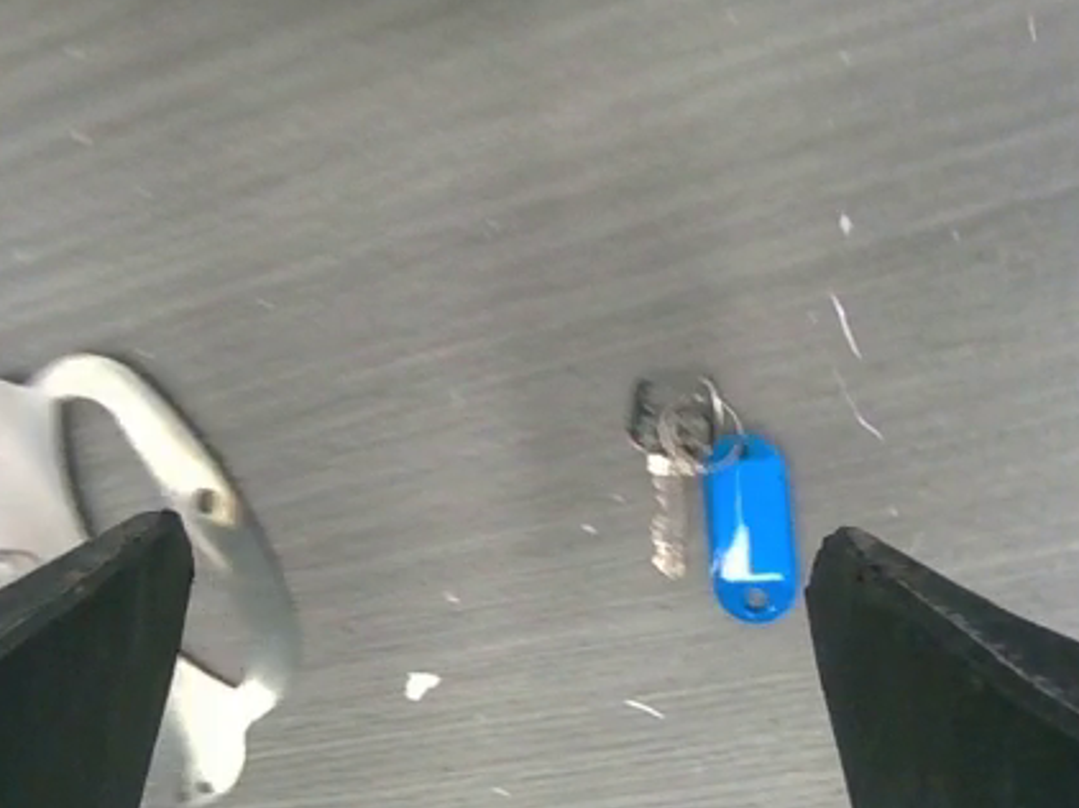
Tell me the x, y and z of the key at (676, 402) as seen from the camera, in centimetres, with x right, y down, z forward.

(4.2, -0.4, 29.1)

position of the blue tag wrt camera, x right, y down, z forward, units centimetres?

(5.8, 1.6, 28.2)

